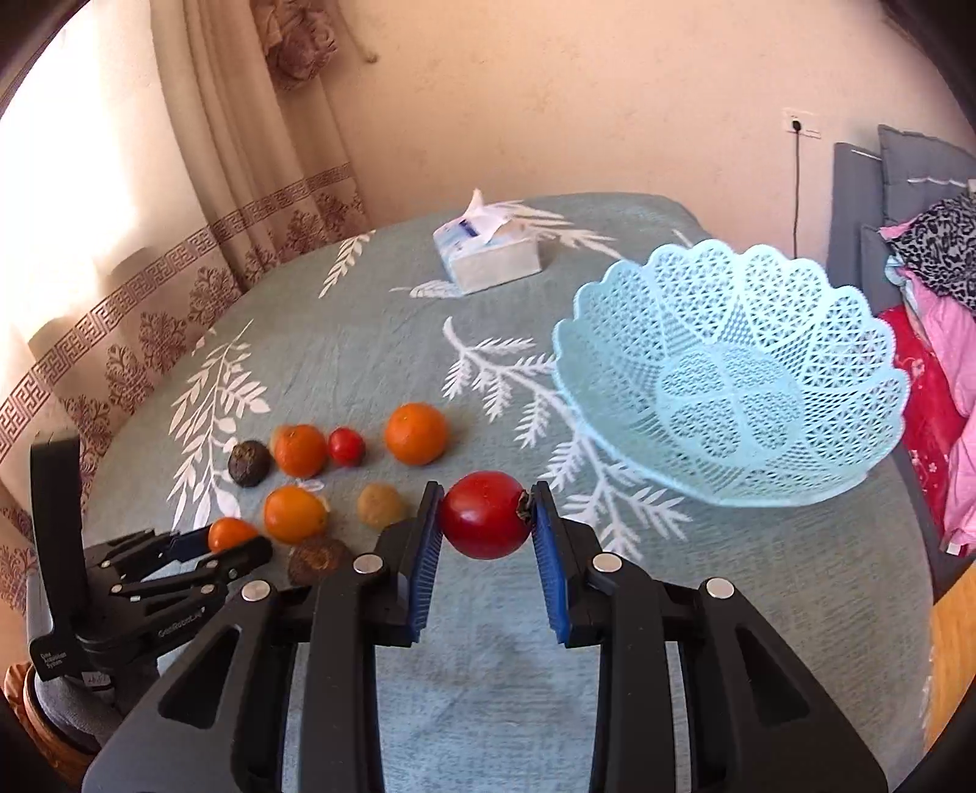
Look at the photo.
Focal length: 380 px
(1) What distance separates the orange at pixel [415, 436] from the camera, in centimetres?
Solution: 21.6 cm.
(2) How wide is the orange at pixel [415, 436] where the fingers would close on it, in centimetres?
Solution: 3.9 cm.
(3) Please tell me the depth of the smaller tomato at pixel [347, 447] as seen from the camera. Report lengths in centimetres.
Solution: 23.2 cm.
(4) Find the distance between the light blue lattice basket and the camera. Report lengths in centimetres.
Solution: 20.2 cm.
